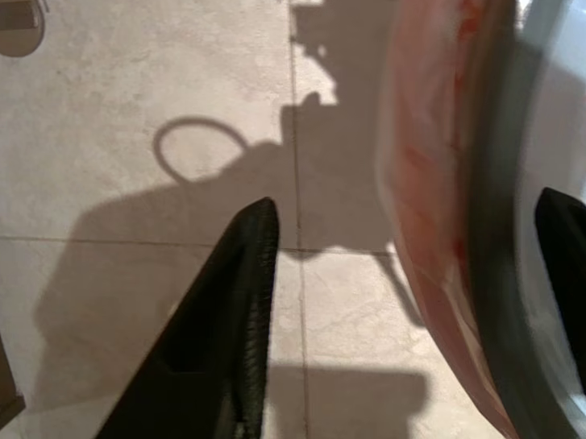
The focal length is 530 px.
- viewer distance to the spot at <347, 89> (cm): 40.8
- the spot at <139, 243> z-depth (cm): 48.3
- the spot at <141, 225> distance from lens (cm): 47.7
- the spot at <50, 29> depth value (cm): 44.5
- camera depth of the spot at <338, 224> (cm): 43.9
